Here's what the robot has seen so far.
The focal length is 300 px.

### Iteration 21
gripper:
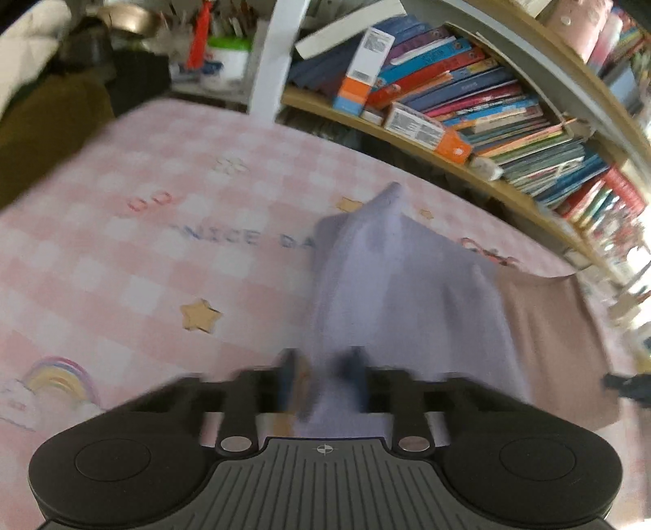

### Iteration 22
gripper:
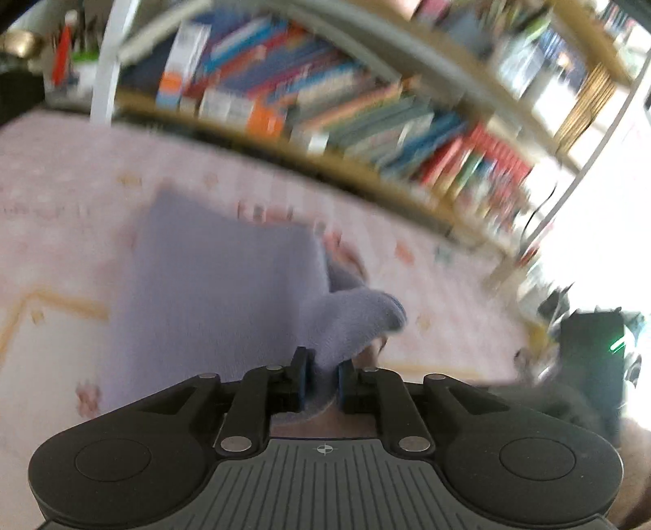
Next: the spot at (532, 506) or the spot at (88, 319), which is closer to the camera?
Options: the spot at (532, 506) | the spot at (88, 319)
the spot at (532, 506)
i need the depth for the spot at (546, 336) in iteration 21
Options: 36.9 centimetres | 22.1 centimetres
22.1 centimetres
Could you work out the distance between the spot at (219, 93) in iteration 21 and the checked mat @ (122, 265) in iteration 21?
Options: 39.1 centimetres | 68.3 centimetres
39.1 centimetres
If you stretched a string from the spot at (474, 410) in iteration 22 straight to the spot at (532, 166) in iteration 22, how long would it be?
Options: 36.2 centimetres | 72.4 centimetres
72.4 centimetres
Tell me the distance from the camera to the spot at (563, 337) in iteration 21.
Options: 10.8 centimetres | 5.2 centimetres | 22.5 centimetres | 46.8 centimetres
22.5 centimetres
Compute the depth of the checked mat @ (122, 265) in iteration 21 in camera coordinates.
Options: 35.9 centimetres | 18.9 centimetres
18.9 centimetres
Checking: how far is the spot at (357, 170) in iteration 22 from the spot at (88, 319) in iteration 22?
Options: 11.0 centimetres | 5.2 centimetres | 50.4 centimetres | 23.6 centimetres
50.4 centimetres
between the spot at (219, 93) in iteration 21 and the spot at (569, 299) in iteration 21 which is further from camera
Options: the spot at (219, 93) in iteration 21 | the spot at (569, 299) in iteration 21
the spot at (219, 93) in iteration 21
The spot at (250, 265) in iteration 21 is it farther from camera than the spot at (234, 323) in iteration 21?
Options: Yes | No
Yes
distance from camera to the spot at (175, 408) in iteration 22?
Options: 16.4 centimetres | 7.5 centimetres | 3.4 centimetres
7.5 centimetres
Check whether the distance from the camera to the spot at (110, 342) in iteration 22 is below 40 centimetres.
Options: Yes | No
Yes
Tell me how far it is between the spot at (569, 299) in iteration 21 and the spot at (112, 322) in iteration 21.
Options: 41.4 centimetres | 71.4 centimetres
41.4 centimetres
